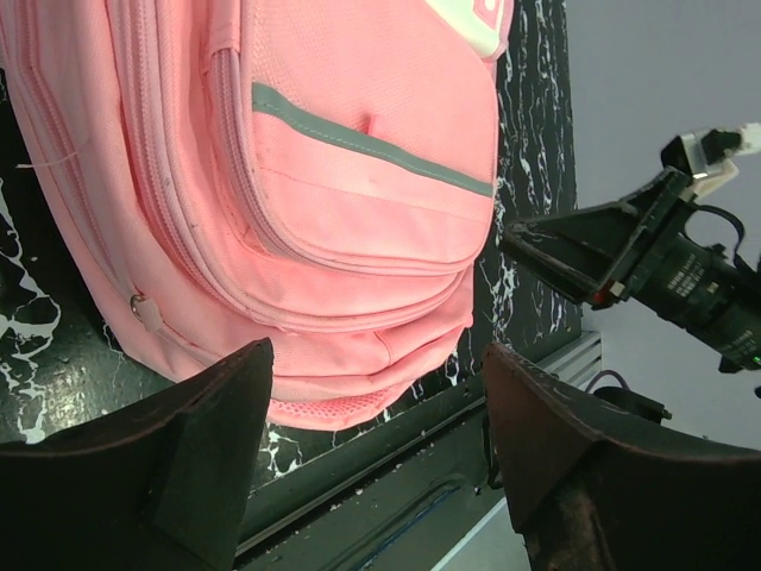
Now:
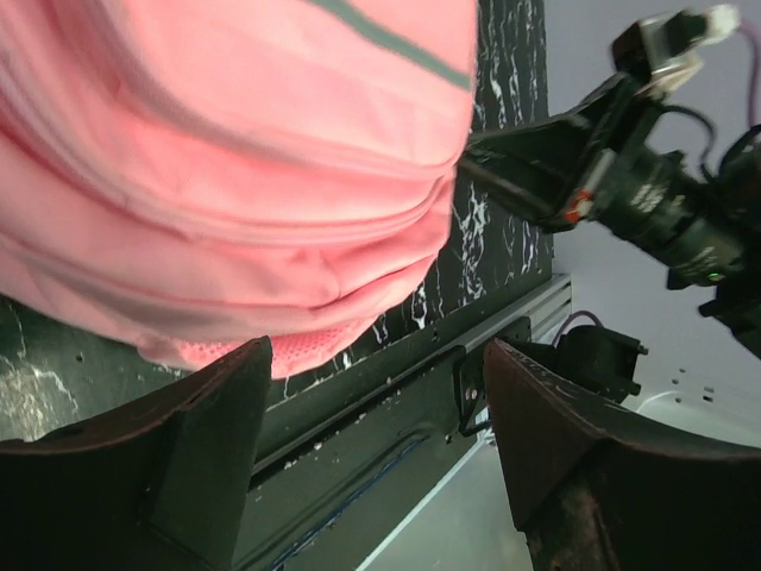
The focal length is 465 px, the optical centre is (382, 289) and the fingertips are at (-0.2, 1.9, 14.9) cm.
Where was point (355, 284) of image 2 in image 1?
[401, 354]
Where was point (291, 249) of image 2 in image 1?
[353, 333]
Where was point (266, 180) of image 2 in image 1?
[337, 285]
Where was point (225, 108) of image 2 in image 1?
[317, 245]
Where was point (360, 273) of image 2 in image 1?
[405, 344]
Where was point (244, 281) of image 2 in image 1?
[320, 359]
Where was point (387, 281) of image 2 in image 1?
[426, 349]
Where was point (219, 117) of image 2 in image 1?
[313, 251]
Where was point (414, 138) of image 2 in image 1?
[446, 242]
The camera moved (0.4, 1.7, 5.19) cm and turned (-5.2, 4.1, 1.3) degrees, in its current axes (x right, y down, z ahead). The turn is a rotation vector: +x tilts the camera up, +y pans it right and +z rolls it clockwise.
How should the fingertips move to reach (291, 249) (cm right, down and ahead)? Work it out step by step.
In image 1: (353, 333)
Lens distortion: small
Corrected for the turn = (353, 333) rotated by (5.2, -4.1, -1.3) degrees = (320, 292)
Disparity in y = 292 - 249 = 43 px
Pixels from centre = 292 - 289 = 3 px
Depth = (focal length * move down - pixels from centre * move ahead) / disparity = (465 * 1.7 - 3 * 5.19) / 43 = (790.5 - 15.57) / 43 = 774.93 / 43 = 18.0 cm
Right of the camera = (x - centre x) * depth / focal length = (291 - 382) * 18.0 / 465 = -3.5 cm
Down from the camera = (y - centre y) * depth / focal length = (249 - 289) * 18.0 / 465 = -1.5 cm
Offset = (right, down, depth) - fingertips = (-3.5, -1.5, 18.0) - (-0.2, 1.9, 14.9) = (-3.3, -3.4, 3.1) cm
If I closed now, would that point be between the fingertips? no
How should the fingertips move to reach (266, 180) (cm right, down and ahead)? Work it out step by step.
In image 1: (337, 285)
Lens distortion: small
Corrected for the turn = (337, 285) rotated by (5.2, -4.1, -1.3) degrees = (302, 244)
Disparity in y = 244 - 180 = 64 px
Pixels from centre = 244 - 289 = -45 px
Depth = (focal length * move down - pixels from centre * move ahead) / disparity = (465 * 1.7 - (-45) * 5.19) / 64 = (790.5 - (-233.55)) / 64 = 1024.05 / 64 = 16.0 cm
Right of the camera = (x - centre x) * depth / focal length = (266 - 382) * 16.0 / 465 = -4.0 cm
Down from the camera = (y - centre y) * depth / focal length = (180 - 289) * 16.0 / 465 = -3.8 cm
Offset = (right, down, depth) - fingertips = (-4.0, -3.8, 16.0) - (-0.2, 1.9, 14.9) = (-3.8, -5.7, 1.1) cm
If I closed now, would that point be between the fingertips? no
